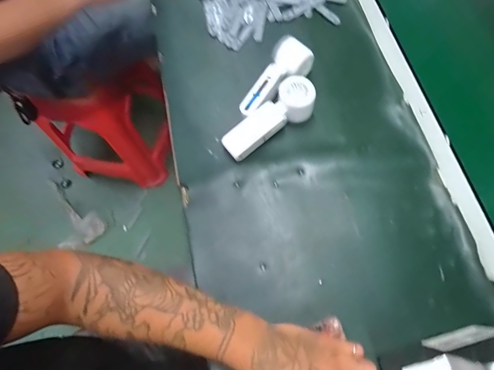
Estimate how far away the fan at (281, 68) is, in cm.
51.5
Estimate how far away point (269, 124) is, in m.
0.467
